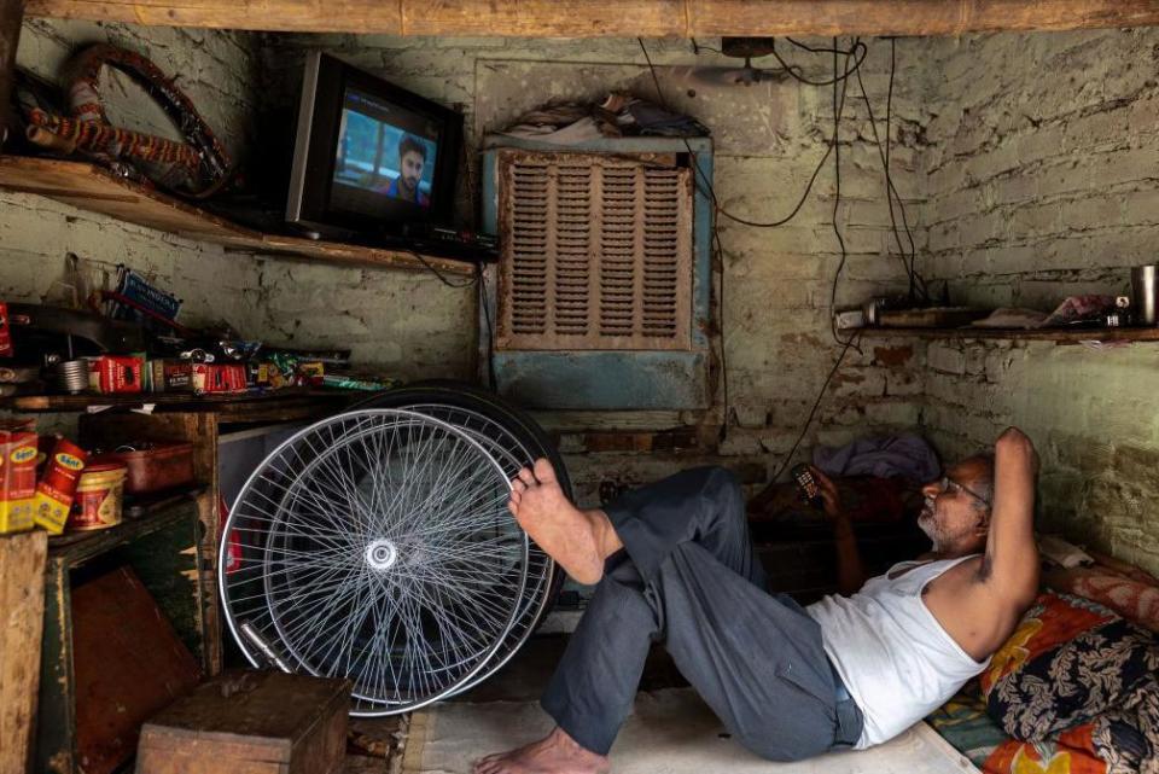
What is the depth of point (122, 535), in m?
1.862
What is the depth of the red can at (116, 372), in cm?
209.6
